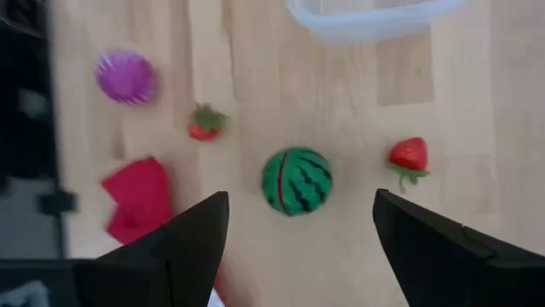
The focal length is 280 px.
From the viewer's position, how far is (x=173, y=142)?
0.305m

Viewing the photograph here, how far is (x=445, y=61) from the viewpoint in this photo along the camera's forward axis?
24.4 centimetres

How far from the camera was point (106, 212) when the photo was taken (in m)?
0.328

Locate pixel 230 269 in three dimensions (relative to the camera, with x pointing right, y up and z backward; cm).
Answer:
(-4.6, -12.2, -29.6)

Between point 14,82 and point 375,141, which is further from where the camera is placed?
point 14,82

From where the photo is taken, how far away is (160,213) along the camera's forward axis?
27.7 centimetres

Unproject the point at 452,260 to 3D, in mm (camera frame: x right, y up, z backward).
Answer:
(42, -25, -65)

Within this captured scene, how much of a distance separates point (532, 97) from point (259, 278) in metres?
0.299

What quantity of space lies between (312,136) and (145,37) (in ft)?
0.714

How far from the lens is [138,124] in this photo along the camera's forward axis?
314 mm

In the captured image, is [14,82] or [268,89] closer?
[268,89]

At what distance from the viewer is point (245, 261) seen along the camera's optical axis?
29.2 centimetres

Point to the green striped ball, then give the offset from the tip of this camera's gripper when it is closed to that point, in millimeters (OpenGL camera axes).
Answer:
(296, 181), offset (8, -2, -114)

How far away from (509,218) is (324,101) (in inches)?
7.54

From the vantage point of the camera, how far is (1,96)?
1.127 feet

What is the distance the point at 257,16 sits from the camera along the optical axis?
28.0 cm

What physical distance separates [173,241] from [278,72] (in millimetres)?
237

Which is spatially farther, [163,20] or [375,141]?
[163,20]
